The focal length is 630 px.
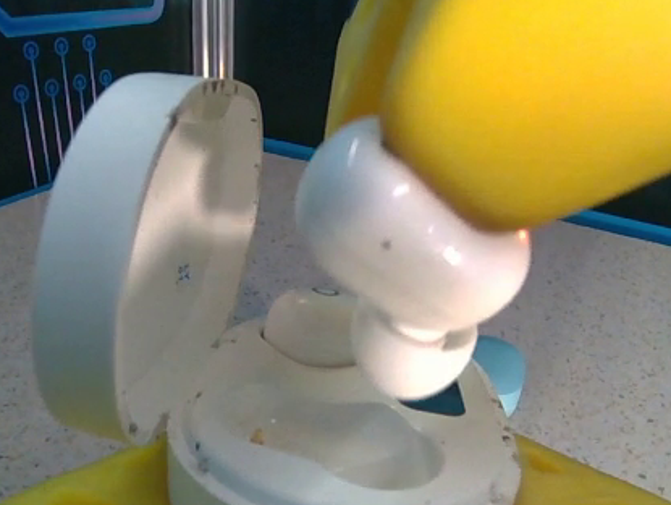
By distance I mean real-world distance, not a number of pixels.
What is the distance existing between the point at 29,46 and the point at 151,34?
0.556 feet

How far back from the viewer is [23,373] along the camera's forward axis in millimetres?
367

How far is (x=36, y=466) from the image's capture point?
304mm

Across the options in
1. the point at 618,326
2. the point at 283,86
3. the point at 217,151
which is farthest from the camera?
the point at 283,86

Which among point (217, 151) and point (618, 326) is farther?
point (618, 326)

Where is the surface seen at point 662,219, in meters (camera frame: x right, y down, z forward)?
(0.347, -0.035, 0.666)

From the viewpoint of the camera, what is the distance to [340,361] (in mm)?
80

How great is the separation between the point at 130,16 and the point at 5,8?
15.7 cm

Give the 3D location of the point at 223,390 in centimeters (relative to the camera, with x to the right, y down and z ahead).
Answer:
(-1.3, 1.6, 7.2)

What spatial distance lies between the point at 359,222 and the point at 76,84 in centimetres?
69.7

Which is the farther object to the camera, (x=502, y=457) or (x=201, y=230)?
(x=201, y=230)

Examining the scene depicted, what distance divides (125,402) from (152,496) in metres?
0.01

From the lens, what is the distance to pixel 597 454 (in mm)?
339

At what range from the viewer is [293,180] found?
2.258 ft

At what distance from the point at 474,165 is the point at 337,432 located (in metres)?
0.03

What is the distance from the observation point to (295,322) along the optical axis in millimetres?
85

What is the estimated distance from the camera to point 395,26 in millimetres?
65

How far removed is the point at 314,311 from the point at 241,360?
0.043 feet

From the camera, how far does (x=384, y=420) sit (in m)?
0.07

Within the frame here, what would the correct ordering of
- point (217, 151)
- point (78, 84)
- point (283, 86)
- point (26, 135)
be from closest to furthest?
point (217, 151)
point (26, 135)
point (78, 84)
point (283, 86)

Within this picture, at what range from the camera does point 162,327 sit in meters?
0.08

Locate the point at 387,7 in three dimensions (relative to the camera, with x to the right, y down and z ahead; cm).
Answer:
(0.5, -2.6, 6.6)
